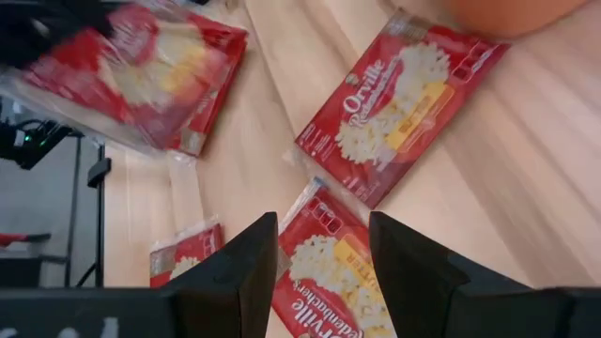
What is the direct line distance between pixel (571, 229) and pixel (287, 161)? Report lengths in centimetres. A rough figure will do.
22 cm
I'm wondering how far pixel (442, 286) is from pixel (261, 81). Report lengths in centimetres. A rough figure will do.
34 cm
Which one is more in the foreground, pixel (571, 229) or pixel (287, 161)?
Pixel (571, 229)
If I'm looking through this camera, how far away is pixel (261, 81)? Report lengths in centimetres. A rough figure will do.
36 cm
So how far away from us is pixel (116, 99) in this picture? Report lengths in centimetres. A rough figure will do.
22 cm
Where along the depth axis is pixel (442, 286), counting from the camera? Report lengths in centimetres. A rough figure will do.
6 cm
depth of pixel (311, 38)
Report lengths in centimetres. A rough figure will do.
34 cm
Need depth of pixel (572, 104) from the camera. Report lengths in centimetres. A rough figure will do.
20 cm
